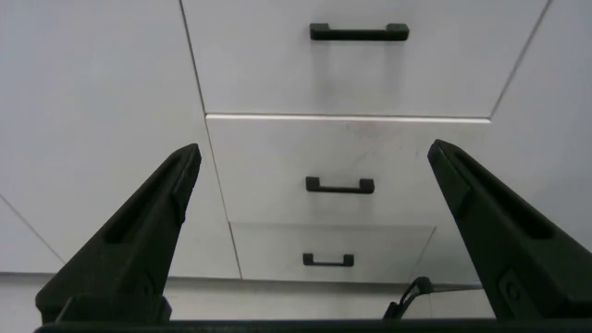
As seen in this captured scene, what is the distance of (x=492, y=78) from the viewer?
0.348 metres

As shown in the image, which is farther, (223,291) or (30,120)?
(223,291)

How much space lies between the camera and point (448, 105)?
373 mm

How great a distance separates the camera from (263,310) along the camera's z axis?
698 mm

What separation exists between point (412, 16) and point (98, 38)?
0.343 m

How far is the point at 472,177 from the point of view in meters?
0.102

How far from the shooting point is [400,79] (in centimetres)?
35.5

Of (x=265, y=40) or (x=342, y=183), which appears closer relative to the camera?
(x=265, y=40)

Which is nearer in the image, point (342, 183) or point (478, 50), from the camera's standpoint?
point (478, 50)

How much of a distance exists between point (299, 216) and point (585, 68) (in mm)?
413

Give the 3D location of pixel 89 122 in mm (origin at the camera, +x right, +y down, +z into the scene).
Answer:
(-275, -66, 404)

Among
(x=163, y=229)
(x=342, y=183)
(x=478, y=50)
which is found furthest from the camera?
(x=342, y=183)

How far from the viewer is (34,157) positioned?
1.458ft

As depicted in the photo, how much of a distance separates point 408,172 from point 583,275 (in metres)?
0.388

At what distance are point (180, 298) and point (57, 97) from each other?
1.700ft

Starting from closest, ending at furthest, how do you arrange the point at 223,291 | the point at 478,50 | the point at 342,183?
the point at 478,50 < the point at 342,183 < the point at 223,291

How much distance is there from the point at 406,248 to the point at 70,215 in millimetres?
608

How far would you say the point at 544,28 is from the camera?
0.311 meters

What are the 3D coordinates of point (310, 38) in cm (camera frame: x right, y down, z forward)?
(1.8, -14.7, 33.1)

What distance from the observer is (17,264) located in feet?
2.031

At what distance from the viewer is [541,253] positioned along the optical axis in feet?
0.242

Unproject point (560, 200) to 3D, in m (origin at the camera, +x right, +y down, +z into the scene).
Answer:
(0.417, 0.045, 0.466)

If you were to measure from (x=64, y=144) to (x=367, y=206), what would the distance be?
0.463 metres
